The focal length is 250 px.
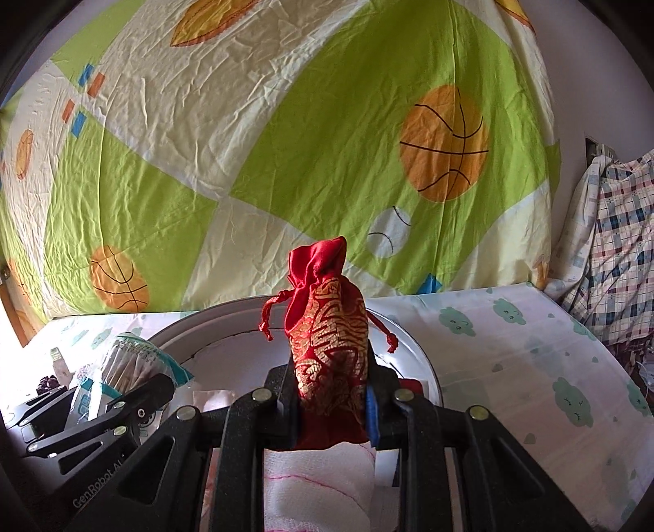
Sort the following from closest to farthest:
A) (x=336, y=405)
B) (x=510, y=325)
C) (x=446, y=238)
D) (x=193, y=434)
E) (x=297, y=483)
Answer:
(x=193, y=434) < (x=336, y=405) < (x=297, y=483) < (x=510, y=325) < (x=446, y=238)

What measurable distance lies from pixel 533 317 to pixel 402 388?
32.0 centimetres

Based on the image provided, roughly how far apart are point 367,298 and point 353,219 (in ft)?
0.385

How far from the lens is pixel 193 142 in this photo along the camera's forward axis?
24.2cm

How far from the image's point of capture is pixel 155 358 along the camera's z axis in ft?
0.407

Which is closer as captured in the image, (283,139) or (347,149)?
(283,139)

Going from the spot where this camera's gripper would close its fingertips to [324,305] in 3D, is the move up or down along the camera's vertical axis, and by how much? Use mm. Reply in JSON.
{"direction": "up", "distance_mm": 27}

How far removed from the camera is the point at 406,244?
1.092 ft

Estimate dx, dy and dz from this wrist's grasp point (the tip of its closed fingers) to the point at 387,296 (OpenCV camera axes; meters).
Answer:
(0.085, -0.015, 0.239)

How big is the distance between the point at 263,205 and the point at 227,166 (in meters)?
0.071

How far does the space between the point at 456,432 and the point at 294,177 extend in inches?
12.01

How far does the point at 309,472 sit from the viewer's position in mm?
112

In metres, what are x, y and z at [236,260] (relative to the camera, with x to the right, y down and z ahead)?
(-0.135, -0.031, 0.345)

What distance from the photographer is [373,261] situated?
345 mm

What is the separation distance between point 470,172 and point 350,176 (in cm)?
16.8

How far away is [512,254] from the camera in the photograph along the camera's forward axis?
0.318m

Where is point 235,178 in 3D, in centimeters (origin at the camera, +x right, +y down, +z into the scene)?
(-11.7, -12.8, 27.6)

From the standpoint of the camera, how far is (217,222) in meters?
0.306

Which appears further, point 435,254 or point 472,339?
point 435,254

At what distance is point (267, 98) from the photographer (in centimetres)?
22.6

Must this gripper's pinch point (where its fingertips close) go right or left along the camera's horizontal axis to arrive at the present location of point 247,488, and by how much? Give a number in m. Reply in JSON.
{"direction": "left", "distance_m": 0.020}

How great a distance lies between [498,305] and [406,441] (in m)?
0.334

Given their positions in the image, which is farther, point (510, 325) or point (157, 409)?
point (510, 325)

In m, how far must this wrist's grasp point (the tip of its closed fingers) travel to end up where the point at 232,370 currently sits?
0.166

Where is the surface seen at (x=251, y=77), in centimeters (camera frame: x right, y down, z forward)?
(-9.3, -24.1, 21.3)

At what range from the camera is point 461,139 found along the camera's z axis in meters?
0.261

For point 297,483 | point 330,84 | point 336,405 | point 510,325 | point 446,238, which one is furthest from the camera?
point 446,238
